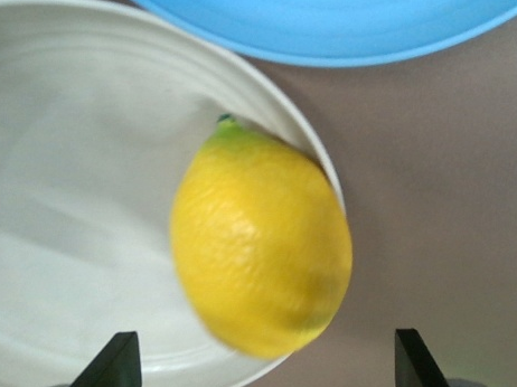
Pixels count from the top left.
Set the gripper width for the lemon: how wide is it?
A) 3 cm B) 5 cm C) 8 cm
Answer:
C
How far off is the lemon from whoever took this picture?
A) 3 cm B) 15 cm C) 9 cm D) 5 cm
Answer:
B
